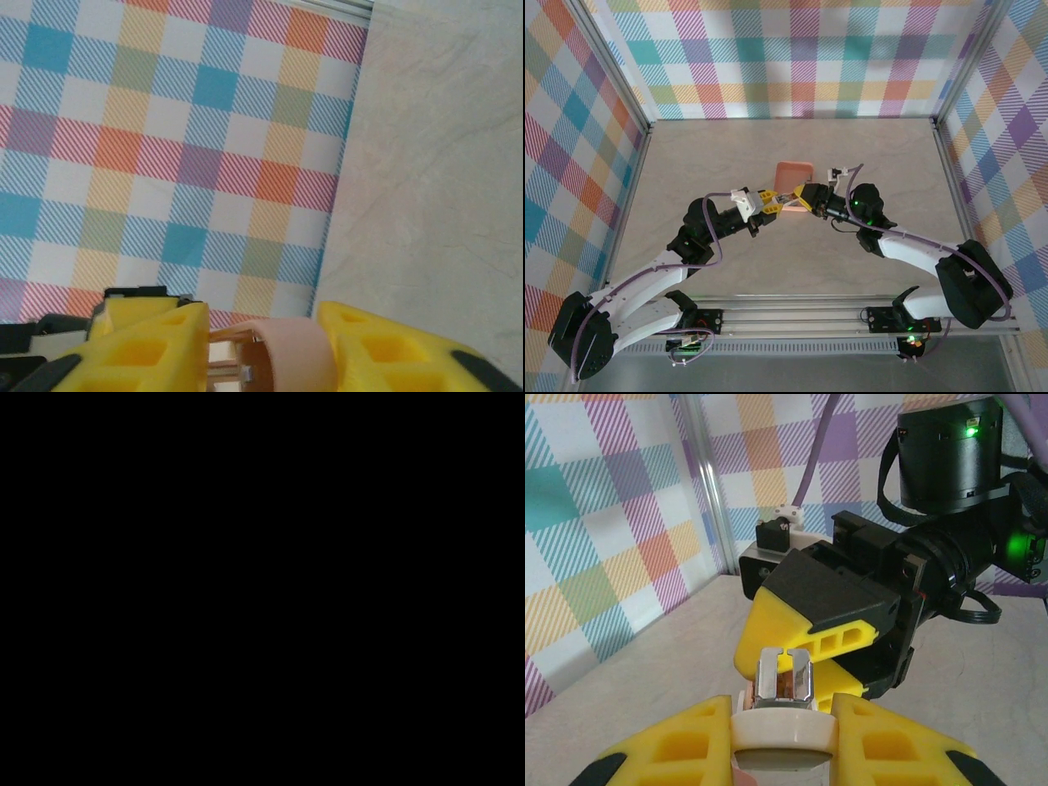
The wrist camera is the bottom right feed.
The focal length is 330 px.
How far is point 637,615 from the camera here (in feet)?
2.271

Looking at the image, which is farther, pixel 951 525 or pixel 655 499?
pixel 655 499

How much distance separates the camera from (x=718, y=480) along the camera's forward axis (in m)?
0.848

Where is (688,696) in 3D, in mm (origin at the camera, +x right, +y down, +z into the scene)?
(-148, 160, 495)

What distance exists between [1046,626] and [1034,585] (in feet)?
0.522

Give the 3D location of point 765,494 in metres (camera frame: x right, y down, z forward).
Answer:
(-0.052, -0.235, 0.814)

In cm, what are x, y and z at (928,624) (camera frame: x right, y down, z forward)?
(24.0, 5.8, 56.3)

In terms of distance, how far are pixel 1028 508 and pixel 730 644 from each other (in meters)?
0.494

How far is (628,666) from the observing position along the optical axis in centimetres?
58.8

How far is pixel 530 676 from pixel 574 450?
0.386 metres

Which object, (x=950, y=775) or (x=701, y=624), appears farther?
(x=701, y=624)

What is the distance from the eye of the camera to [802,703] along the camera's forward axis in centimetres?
8.6

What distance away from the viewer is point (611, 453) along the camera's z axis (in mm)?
625

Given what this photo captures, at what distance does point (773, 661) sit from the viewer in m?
0.093

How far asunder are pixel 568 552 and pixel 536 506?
0.277 feet

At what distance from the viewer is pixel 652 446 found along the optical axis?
0.709 meters

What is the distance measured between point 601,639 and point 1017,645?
27.62 inches

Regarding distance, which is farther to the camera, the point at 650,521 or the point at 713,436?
the point at 713,436

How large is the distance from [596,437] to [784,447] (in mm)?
374

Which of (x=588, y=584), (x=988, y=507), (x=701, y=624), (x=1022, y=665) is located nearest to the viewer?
(x=988, y=507)

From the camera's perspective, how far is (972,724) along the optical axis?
380 millimetres

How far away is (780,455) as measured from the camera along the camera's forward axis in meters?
0.753

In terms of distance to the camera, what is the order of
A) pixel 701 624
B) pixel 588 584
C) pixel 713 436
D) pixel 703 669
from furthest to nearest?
pixel 713 436
pixel 701 624
pixel 588 584
pixel 703 669
